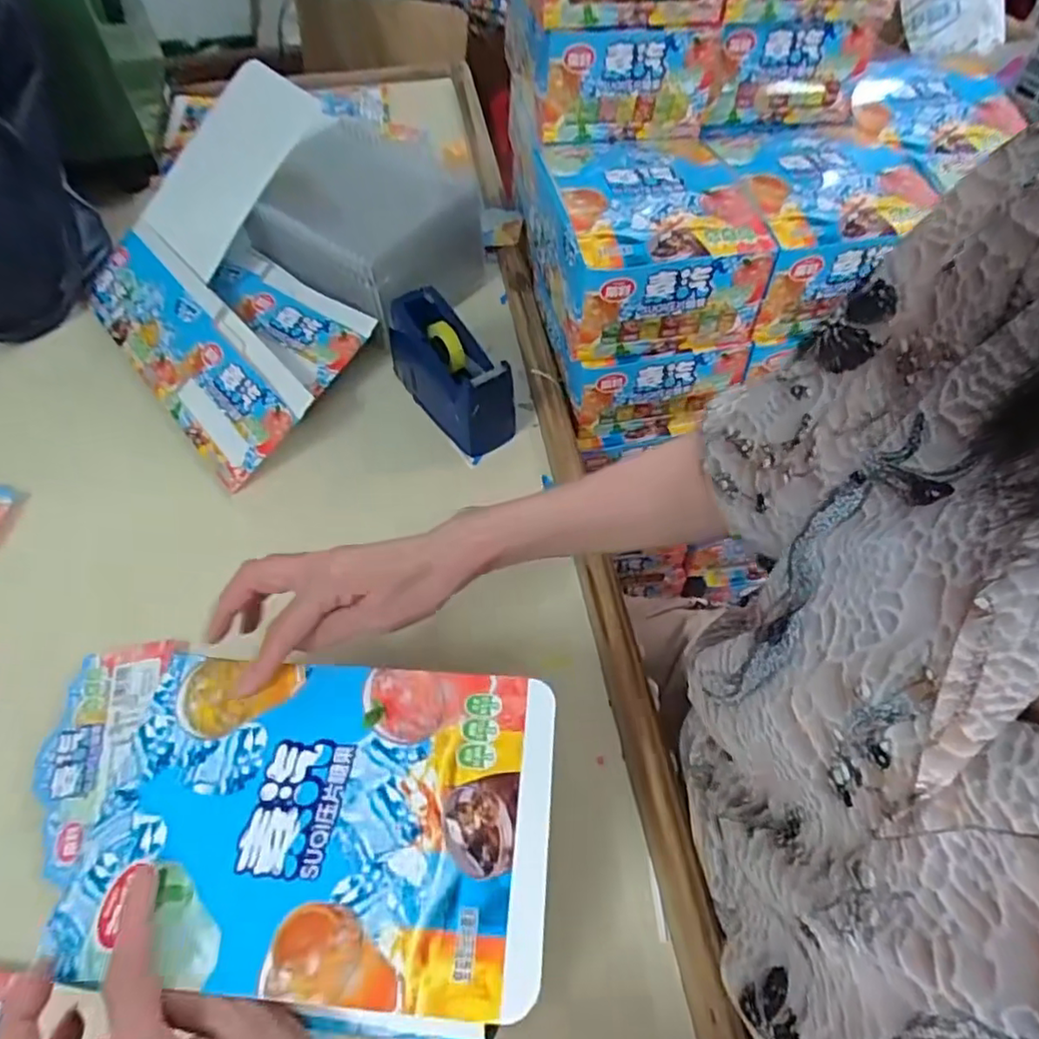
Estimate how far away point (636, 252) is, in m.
0.506
